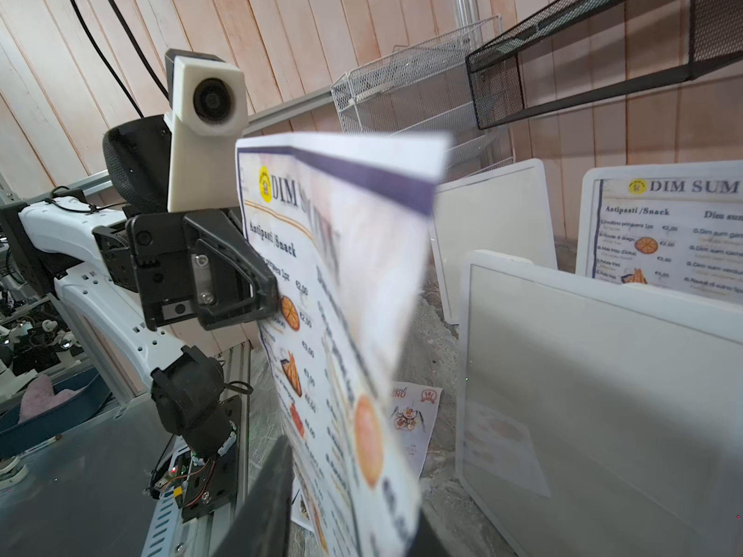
After rotating the photo 90 degrees clockwise, is the DIM SUM INN menu located at 336,196 higher or lower than the colourful Special Menu located at 698,233? -> higher
If this photo were rotated 180 degrees, which side would the colourful Special Menu located at 698,233 be on, left or right? -> left
